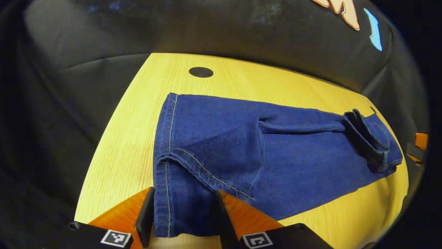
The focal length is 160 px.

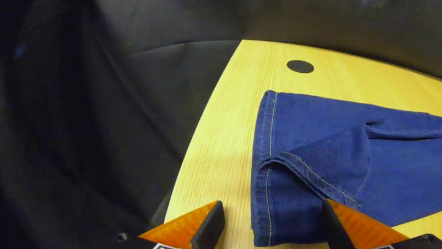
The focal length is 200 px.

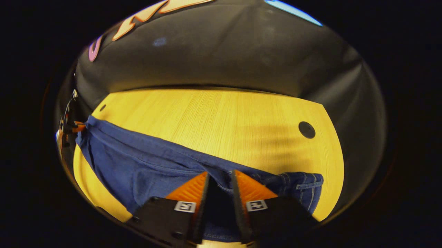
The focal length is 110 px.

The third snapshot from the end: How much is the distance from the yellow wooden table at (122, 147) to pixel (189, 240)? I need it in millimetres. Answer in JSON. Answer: {"result_mm": 139}
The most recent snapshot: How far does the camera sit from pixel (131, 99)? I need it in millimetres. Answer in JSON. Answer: {"result_mm": 317}
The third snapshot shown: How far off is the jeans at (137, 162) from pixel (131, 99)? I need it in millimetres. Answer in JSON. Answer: {"result_mm": 317}
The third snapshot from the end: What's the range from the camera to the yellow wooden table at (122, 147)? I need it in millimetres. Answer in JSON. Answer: {"result_mm": 163}
